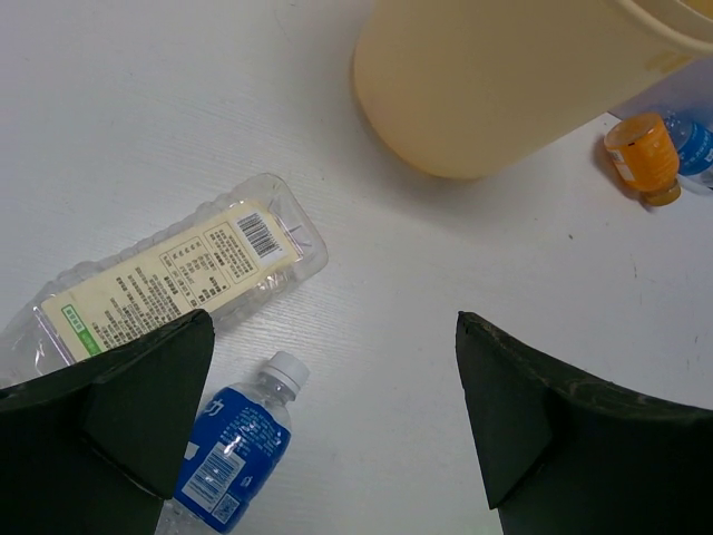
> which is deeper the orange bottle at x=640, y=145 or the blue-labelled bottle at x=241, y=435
the orange bottle
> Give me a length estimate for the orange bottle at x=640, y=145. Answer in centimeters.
12.4cm
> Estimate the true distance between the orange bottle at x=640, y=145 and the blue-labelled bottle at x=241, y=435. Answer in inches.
21.6in
